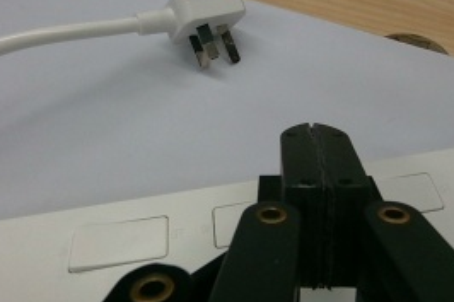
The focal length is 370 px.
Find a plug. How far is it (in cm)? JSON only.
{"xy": [203, 11], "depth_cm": 17.5}
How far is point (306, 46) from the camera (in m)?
0.206
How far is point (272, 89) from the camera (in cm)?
18.6
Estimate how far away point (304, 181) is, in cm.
8.0
